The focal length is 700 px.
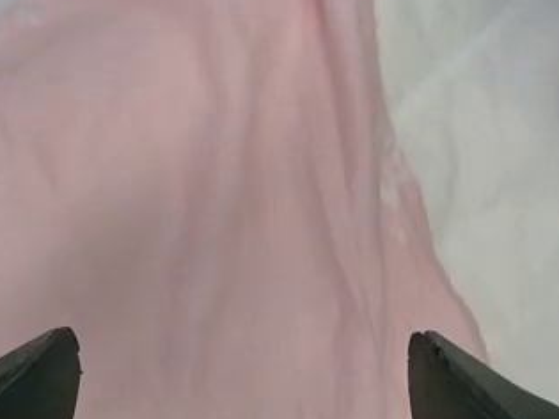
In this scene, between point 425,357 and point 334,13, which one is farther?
point 334,13

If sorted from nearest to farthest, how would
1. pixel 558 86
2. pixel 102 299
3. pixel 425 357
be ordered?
pixel 425 357 → pixel 102 299 → pixel 558 86

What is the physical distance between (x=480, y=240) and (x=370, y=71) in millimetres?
102

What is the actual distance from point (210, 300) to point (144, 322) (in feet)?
0.10

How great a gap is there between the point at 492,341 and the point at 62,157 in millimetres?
227

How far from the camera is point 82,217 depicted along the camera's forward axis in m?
0.29

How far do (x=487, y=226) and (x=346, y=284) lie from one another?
0.299ft

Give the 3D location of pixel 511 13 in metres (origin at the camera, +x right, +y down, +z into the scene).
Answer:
(0.126, -0.106, 0.389)

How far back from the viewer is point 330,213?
326 mm

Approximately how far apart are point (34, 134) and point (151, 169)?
50mm

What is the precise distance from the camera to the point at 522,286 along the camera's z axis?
0.37m

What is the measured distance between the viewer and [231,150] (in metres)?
0.31

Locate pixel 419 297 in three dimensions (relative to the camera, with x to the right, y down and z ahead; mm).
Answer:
(67, 42, 334)

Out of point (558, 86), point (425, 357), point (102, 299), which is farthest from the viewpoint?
point (558, 86)

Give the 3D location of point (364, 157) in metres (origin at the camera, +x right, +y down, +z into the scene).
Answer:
(0.041, -0.025, 0.338)

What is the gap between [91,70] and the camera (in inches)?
11.92

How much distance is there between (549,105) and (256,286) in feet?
0.65

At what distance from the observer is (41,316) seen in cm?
27.8

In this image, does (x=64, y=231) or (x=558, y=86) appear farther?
(x=558, y=86)

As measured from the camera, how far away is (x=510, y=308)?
1.187 feet

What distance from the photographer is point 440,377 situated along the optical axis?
0.12 m

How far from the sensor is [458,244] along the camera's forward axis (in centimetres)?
35.4

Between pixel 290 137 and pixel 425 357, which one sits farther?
pixel 290 137
